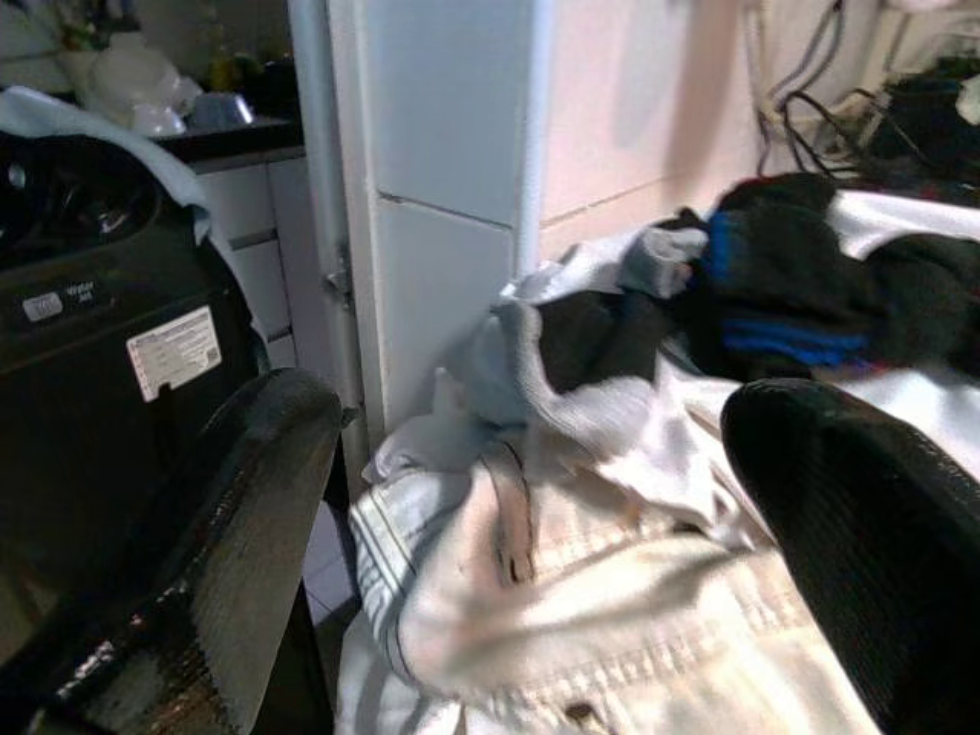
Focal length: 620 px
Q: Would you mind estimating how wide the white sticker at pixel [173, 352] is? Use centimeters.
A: around 6.0 centimeters
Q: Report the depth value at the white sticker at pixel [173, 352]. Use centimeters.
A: around 44.1 centimeters
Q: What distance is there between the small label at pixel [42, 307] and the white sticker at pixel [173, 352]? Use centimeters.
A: around 8.8 centimeters
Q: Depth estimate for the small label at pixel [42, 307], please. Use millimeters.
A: around 368 millimeters
